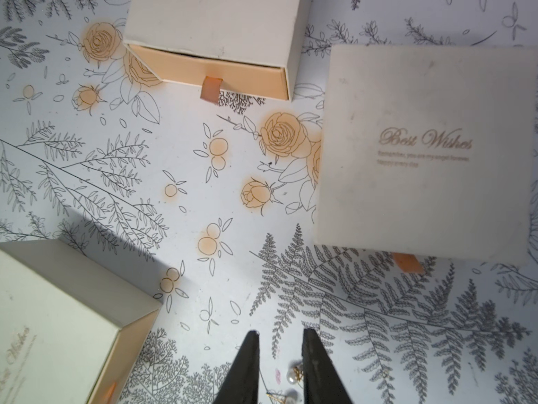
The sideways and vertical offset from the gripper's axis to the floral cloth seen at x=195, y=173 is 5.6 cm to the left and 3.9 cm up.
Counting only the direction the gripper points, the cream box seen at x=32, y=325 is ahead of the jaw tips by 2.2 cm.
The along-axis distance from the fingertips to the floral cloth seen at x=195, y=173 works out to 8.5 cm.
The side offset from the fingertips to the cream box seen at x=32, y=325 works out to 13.3 cm to the left.
